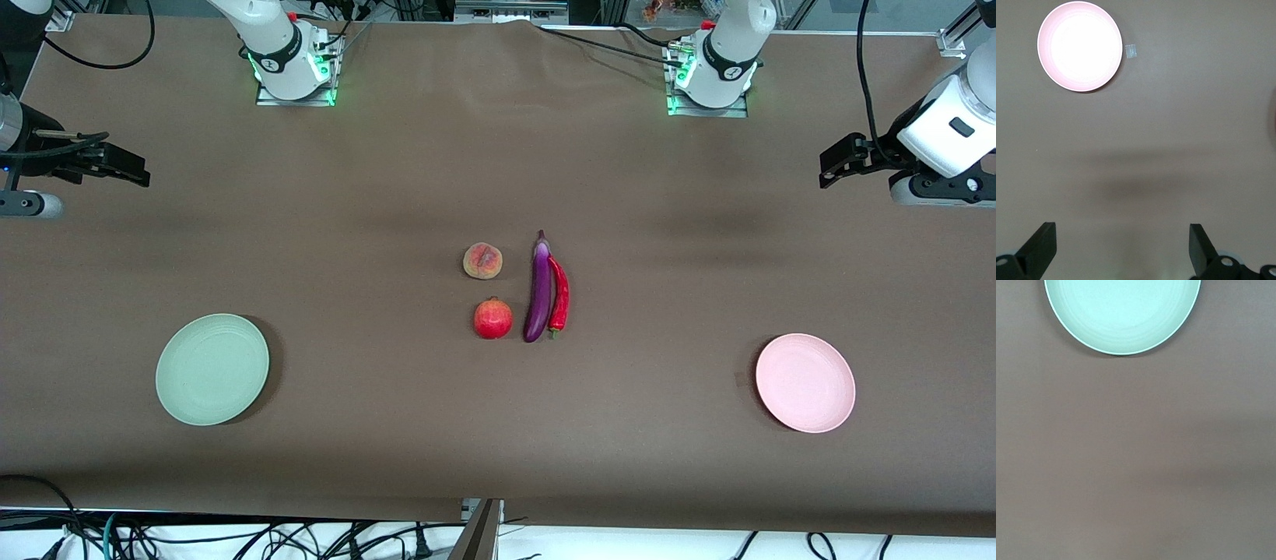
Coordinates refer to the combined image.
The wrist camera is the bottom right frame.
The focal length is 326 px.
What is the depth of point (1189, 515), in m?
0.607
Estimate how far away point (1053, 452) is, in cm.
56.4
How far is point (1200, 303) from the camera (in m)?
0.490
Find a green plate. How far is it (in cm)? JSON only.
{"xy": [1121, 299], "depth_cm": 48.3}
